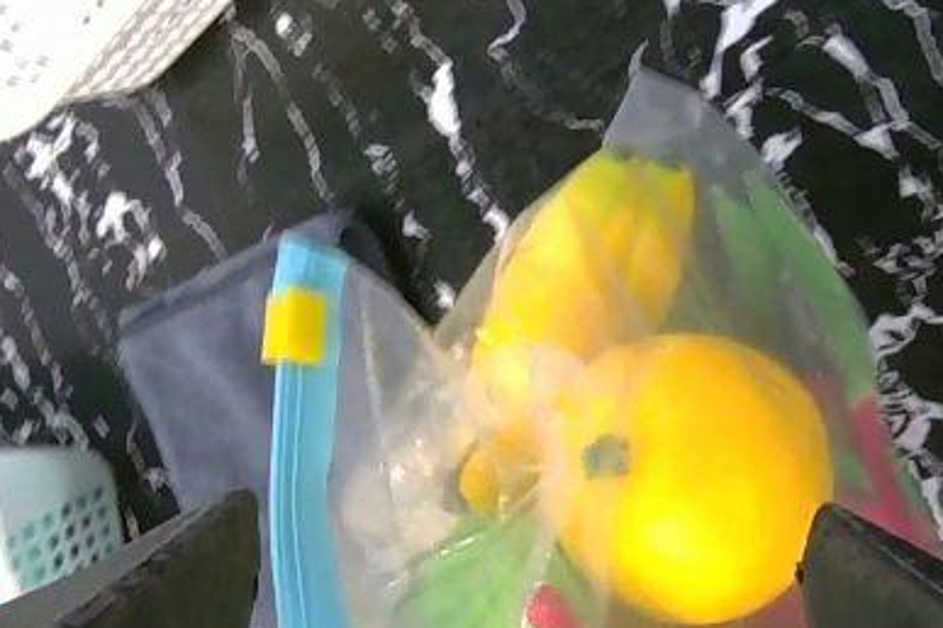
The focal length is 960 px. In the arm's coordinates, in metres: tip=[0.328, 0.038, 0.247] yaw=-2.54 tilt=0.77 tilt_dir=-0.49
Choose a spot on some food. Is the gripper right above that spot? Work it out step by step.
Food: at (685, 475)
Where the gripper would land: (779, 329)
Error right in the picture ~ 0.004 m
Error up in the picture ~ -0.016 m
Picture right, in the arm's axes = (cos(yaw), sin(yaw)) = (cos(-2.54), sin(-2.54)) = (-0.824, -0.566)
Picture up, in the arm's axes = (-sin(yaw), cos(yaw)) = (0.566, -0.824)
Move = error right * picture right + error up * picture up = 0.004 * (-0.824, -0.566) + (-0.016) * (0.566, -0.824) = (-0.012, 0.011) m
Goal = tip + move = (0.328, 0.038) + (-0.012, 0.011) = (0.316, 0.049) m
Length of the move = sqrt((-0.012)**2 + 0.011**2) = 0.016 m
Lined up (within 0.02 m)? 0.016 < 0.02, so yes
